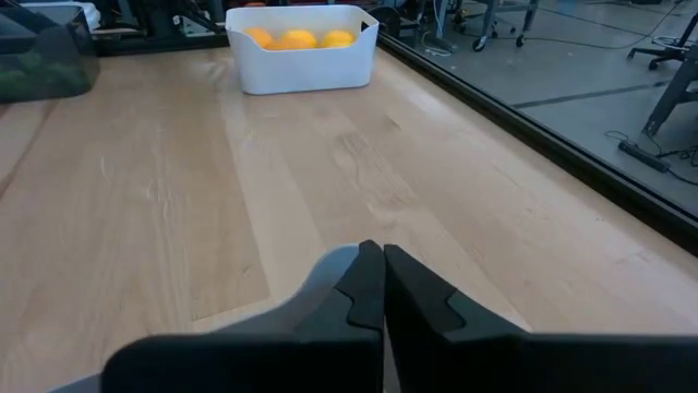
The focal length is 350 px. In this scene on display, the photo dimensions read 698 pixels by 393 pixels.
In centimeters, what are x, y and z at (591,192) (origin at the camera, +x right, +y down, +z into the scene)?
(22.2, -0.6, 32.3)

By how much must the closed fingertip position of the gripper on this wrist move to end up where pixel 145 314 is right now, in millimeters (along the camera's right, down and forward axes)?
(-132, 50, 100)

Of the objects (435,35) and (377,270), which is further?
(435,35)

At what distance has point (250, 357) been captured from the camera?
3.5cm

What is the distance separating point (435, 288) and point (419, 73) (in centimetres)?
53.7

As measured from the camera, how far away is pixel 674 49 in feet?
8.576

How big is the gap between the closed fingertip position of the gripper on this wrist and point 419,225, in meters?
0.177

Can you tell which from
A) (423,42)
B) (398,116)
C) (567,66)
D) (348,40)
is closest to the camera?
(398,116)

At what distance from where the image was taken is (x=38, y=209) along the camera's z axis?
0.915ft

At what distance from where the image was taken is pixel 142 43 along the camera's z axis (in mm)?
591

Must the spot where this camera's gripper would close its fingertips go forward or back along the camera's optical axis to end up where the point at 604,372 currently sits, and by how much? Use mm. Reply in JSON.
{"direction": "back", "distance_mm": 73}

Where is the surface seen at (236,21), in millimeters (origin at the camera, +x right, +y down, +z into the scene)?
(-160, -249, 493)

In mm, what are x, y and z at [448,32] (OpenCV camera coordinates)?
(934, -1577, 3334)

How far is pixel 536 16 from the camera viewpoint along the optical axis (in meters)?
3.649

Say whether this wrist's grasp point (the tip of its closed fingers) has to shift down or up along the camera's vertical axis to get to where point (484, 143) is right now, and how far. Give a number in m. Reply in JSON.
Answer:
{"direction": "up", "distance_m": 0.079}

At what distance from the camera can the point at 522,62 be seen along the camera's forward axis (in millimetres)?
2754

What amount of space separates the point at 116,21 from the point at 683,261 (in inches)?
32.94

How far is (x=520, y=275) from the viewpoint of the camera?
0.243 meters

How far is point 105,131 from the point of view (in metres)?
0.381

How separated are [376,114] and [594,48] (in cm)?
362.2

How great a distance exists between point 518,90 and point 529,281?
241.1 cm

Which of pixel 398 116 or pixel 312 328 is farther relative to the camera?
pixel 398 116

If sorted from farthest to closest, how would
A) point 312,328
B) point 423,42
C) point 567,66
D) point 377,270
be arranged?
point 423,42 → point 567,66 → point 377,270 → point 312,328

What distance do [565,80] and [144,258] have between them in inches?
115.52

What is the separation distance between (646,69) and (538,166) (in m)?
3.291

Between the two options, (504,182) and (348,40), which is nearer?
(504,182)

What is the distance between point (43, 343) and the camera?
0.632 ft
